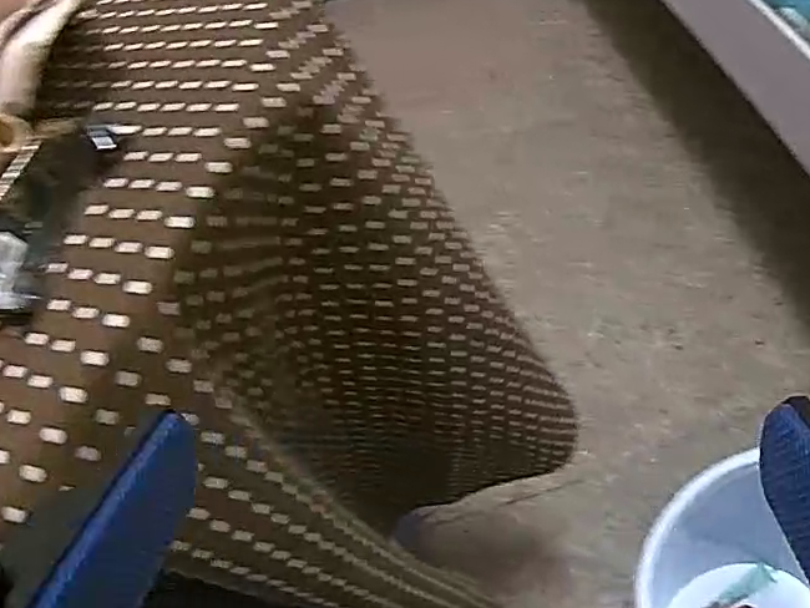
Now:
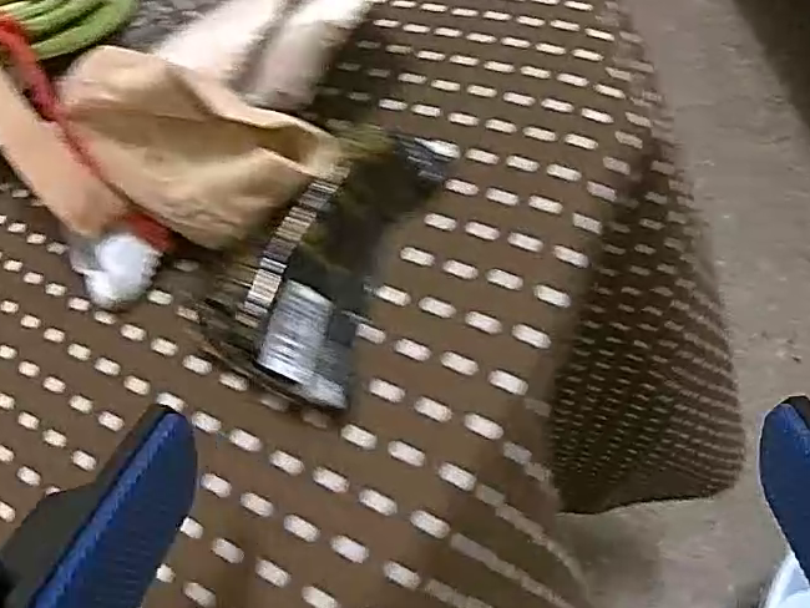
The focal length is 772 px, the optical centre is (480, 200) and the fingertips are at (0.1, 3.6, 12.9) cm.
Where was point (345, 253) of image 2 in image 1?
[43, 213]
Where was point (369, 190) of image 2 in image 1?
[61, 164]
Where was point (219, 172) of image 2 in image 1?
out of view
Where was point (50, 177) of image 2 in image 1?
out of view
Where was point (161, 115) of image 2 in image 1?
out of view
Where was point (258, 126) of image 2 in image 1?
out of view
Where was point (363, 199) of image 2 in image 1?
[56, 172]
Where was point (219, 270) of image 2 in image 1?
out of view
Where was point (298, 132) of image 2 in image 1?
[0, 122]
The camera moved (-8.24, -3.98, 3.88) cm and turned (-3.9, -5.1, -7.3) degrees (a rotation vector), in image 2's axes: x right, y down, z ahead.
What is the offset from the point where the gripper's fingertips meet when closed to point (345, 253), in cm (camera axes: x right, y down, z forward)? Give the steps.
In image 1: (43, 213)
Lens distortion: too large to triangulate
Estimated depth ~ 18.2 cm
Right of the camera = (x - centre x) * depth / focal length = (345 - 480) * 18.2 / 772 = -3.2 cm
Down from the camera = (y - centre y) * depth / focal length = (253 - 200) * 18.2 / 772 = 1.2 cm
Offset = (right, down, depth) - fingertips = (-3.2, 1.2, 18.2) - (0.1, 3.6, 12.9) = (-3.3, -2.4, 5.3) cm
Between the fingers? no
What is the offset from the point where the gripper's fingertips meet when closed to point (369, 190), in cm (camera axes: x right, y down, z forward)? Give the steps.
In image 1: (61, 164)
Lens distortion: too large to triangulate
Estimated depth ~ 18.7 cm
Right of the camera = (x - centre x) * depth / focal length = (369 - 480) * 18.7 / 772 = -2.7 cm
Down from the camera = (y - centre y) * depth / focal length = (190 - 200) * 18.7 / 772 = -0.2 cm
Offset = (right, down, depth) - fingertips = (-2.7, -0.2, 18.7) - (0.1, 3.6, 12.9) = (-2.8, -3.8, 5.8) cm
Between the fingers? no
